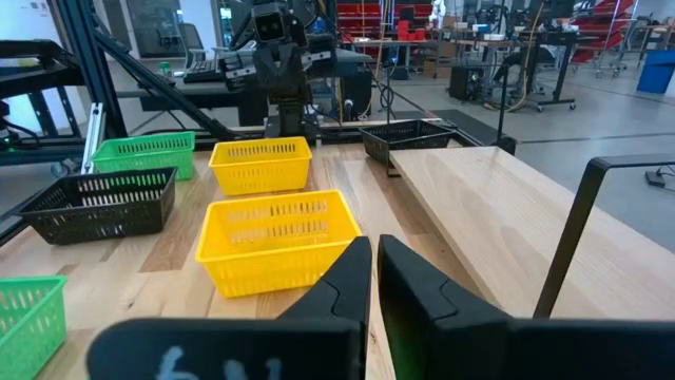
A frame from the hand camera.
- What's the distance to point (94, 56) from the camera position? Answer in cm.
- Approximately 65.8 centimetres.
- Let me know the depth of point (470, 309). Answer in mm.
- 60 millimetres from the camera.
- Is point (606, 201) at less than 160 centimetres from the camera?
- No.
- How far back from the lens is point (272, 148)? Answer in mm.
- 614 millimetres from the camera.
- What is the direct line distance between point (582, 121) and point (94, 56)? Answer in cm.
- I get 418.4 centimetres.
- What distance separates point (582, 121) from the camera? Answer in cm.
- It's roughly 353.1 centimetres from the lens.
